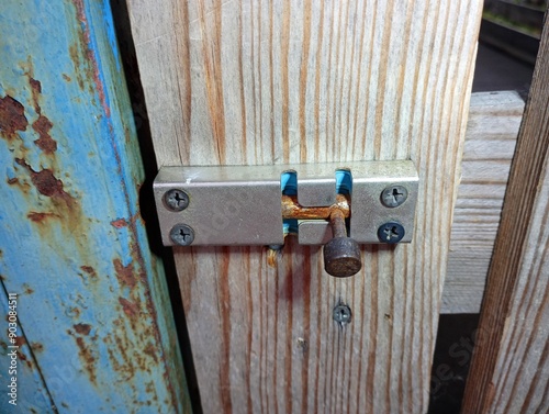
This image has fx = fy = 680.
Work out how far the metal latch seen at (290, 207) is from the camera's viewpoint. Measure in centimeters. Approx. 26.3 centimeters.
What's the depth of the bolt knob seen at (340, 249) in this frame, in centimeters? Approx. 24.5 centimeters.
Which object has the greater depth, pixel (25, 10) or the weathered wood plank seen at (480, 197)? The weathered wood plank seen at (480, 197).
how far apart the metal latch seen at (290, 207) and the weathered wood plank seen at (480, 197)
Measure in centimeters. Approx. 8.6 centimeters.
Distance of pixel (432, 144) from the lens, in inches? Approx. 10.3 inches.
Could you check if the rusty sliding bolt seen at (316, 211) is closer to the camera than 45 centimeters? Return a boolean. True
